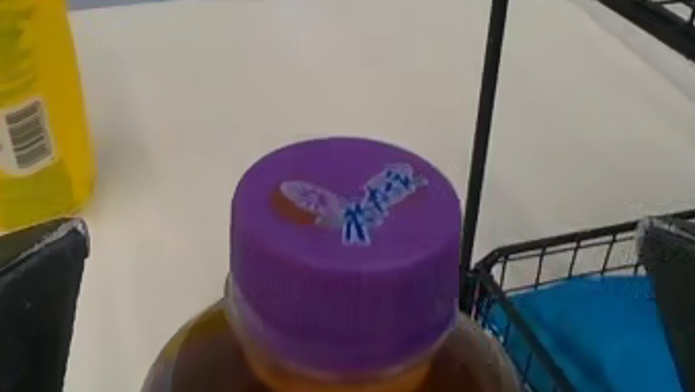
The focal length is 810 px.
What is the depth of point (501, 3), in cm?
19.4
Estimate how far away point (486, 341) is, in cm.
12.6
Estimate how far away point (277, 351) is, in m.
0.097
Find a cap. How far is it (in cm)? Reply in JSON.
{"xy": [343, 222], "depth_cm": 9.3}
